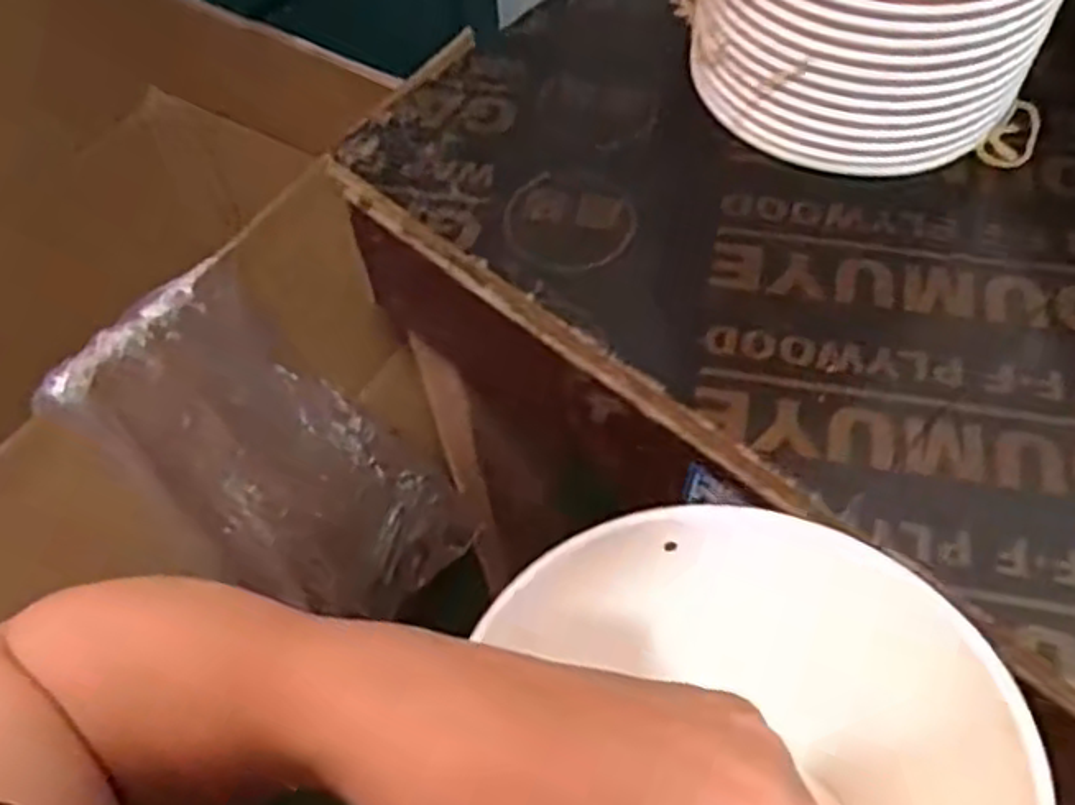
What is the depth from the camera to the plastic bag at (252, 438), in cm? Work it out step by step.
Edge pixels: (112, 325), (404, 604)
True span across the line of sight ≈ 30.0 cm
Span in pixels = √((404 - 112)² + (604 - 325)²) = 404 px
Focal length ≈ 930 px
Depth = focal length × true span / span in pixels = 930 × 30.0 / 404 = 69.1 cm
